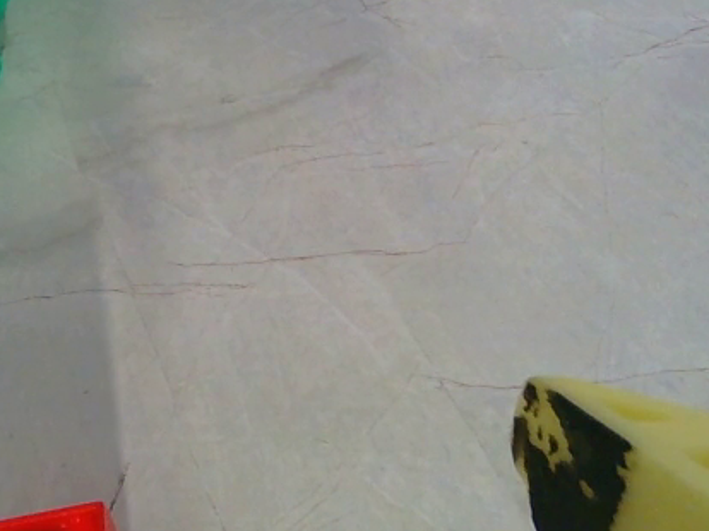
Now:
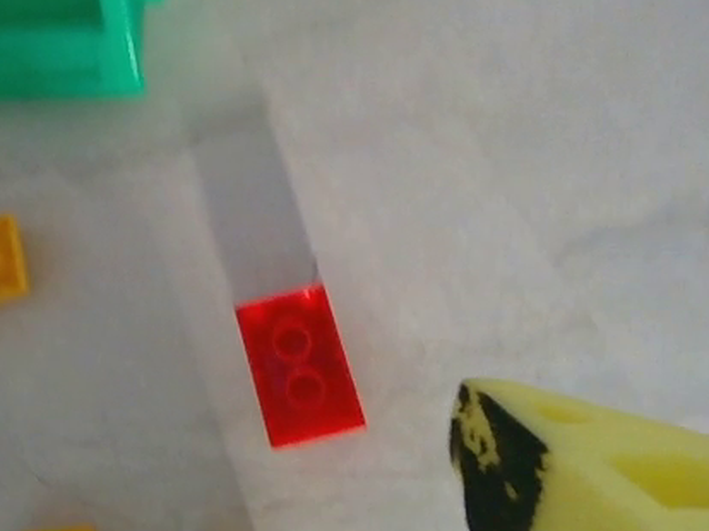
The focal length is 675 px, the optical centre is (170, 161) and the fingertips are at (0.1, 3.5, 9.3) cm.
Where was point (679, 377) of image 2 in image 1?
out of view
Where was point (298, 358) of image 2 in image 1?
out of view
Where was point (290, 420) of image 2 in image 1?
out of view
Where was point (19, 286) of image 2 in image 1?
out of view
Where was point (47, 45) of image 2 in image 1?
out of view
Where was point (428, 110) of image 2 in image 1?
[323, 247]
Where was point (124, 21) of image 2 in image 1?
out of view
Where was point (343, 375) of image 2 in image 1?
out of view
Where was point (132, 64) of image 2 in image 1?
out of view
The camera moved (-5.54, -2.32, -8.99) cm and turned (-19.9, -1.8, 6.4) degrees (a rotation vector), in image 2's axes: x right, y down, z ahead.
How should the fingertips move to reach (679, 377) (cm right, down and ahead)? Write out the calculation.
Same point in image 1: out of view, so can't triangulate
Depth ≈ 21.6 cm
Right of the camera ≈ 16.5 cm
Down from the camera ≈ 7.0 cm
From the fingertips = (right, down, depth) - fingertips = (16.5, 7.0, 21.6) - (0.1, 3.5, 9.3) = (16.4, 3.5, 12.3) cm
Between the fingers? no
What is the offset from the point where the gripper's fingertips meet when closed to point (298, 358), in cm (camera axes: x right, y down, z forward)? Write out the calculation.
Same point in image 1: out of view, so can't triangulate
Depth ≈ 22.4 cm
Right of the camera = (x - centre x) × depth / focal length = (298 - 170) × 22.4 / 675 = 4.2 cm
Down from the camera = (y - centre y) × depth / focal length = (358 - 161) × 22.4 / 675 = 6.5 cm
From the fingertips = (right, down, depth) - fingertips = (4.2, 6.5, 22.4) - (0.1, 3.5, 9.3) = (4.1, 3.0, 13.1) cm
Between the fingers? no
